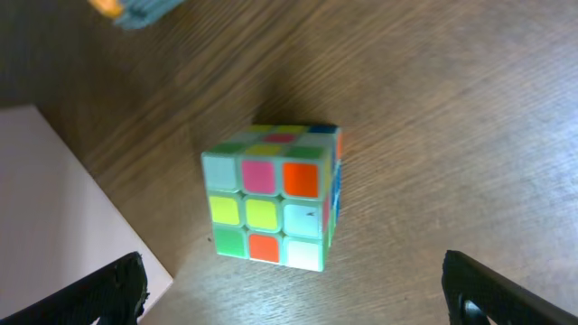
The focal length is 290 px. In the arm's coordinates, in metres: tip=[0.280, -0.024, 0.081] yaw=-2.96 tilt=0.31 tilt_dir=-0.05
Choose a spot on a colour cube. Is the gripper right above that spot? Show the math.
Colour cube: pixel (272, 170)
Spot straight below the gripper: (310, 216)
Offset right in the picture: about -0.017 m
Offset up in the picture: about 0.019 m
Picture right, in the arm's axes = (cos(yaw), sin(yaw)) = (cos(-2.96), sin(-2.96)) = (-0.984, -0.181)
Picture up, in the arm's axes = (-sin(yaw), cos(yaw)) = (0.181, -0.984)
Move = offset right * picture right + offset up * picture up = -0.017 * (-0.984, -0.181) + 0.019 * (0.181, -0.984) = (0.020, -0.016) m
New position = tip + move = (0.280, -0.024) + (0.020, -0.016) = (0.300, -0.040) m
Length of the move = sqrt(0.020^2 + (-0.016)^2) = 0.026 m
Lined up (within 0.02 m)? 0.026 >= 0.02, so no
